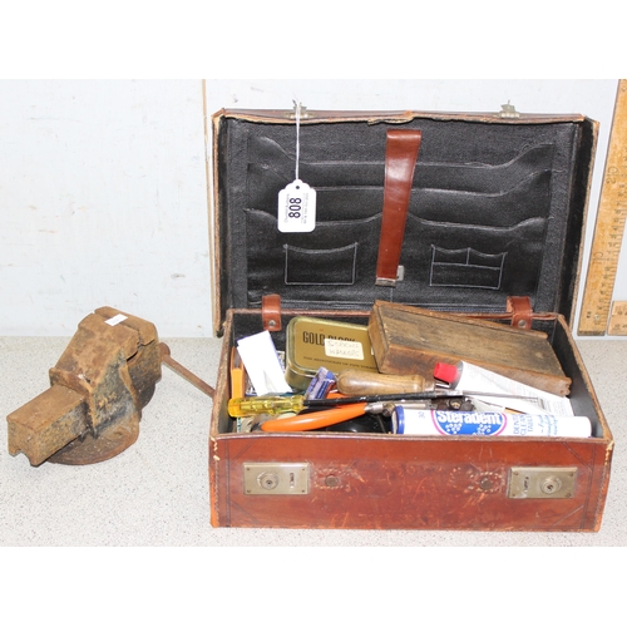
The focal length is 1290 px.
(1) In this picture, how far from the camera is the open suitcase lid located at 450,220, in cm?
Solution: ~125.7 centimeters
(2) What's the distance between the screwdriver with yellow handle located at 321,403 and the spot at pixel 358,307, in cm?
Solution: ~17.5 centimeters
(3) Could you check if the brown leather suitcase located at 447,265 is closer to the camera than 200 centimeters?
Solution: Yes
